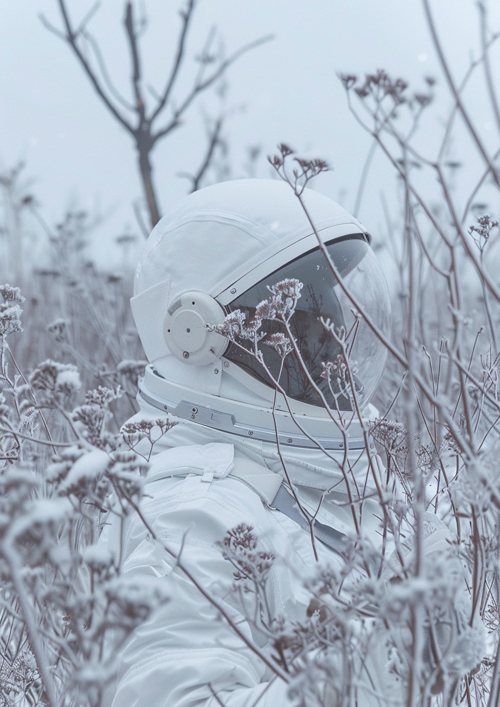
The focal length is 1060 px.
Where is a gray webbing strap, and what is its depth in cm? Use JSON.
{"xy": [284, 500], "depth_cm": 127.3}
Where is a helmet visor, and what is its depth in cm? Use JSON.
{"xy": [314, 331], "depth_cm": 132.6}
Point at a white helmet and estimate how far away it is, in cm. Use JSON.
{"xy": [241, 276], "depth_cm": 133.8}
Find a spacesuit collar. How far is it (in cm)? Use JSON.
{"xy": [270, 457], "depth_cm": 130.5}
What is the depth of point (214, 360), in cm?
133.2
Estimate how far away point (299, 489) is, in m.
1.316
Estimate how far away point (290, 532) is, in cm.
124.2
